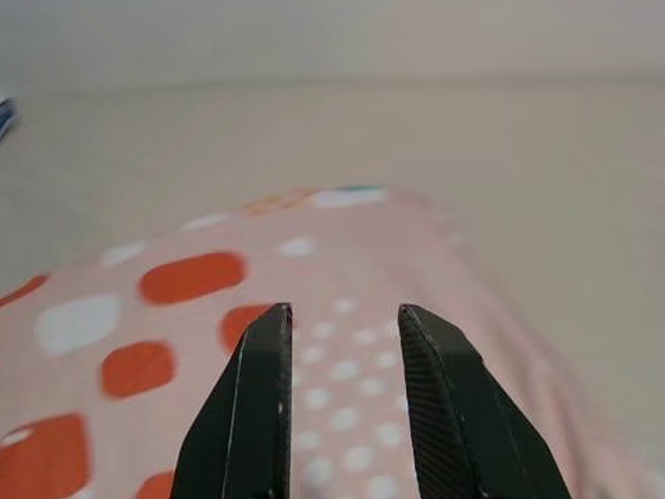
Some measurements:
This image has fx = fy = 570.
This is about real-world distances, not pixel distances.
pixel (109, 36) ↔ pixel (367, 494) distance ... 30.8 inches
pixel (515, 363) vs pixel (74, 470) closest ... Pixel (74, 470)
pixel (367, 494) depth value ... 11.4 inches
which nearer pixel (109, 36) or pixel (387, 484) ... Pixel (387, 484)
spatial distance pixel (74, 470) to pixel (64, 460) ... 0.3 inches
